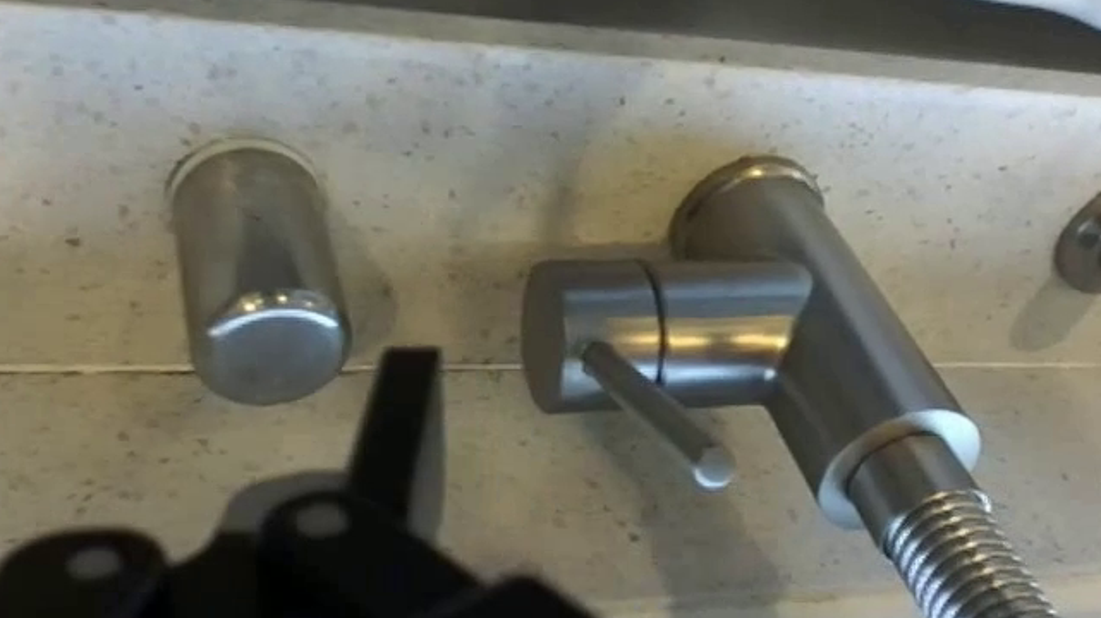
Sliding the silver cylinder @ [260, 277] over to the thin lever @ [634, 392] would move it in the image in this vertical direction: down.
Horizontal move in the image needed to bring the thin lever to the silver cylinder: left.
